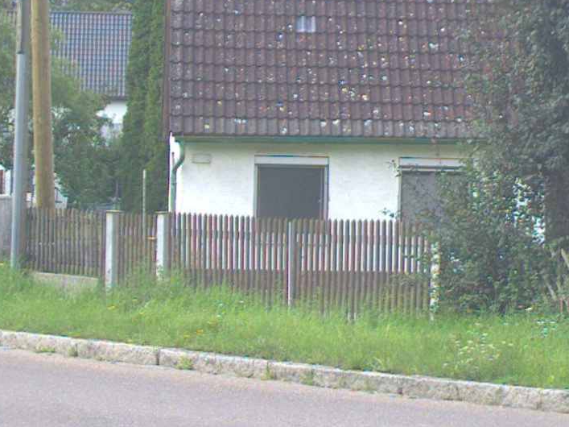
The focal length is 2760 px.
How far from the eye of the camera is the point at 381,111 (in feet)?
129

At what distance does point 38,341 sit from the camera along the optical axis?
2118cm

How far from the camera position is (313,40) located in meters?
40.2

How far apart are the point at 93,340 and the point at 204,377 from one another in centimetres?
213

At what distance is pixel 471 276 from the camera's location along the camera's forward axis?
2654 centimetres

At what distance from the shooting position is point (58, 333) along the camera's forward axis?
20.9 meters

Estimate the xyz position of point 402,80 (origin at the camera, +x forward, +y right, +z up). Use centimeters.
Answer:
(3971, 171, 189)

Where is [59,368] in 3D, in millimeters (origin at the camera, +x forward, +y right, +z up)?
(19076, -1551, -1061)

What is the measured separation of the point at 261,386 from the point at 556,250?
8.55m

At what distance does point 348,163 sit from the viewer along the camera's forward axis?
39.5 meters

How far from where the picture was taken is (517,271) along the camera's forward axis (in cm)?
2635

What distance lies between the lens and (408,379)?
17402 millimetres

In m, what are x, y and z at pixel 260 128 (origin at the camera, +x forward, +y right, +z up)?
(39.00, -0.34, 1.19)

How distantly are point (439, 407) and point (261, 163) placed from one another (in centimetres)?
2306

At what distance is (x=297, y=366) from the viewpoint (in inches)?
720

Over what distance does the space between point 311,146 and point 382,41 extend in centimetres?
203
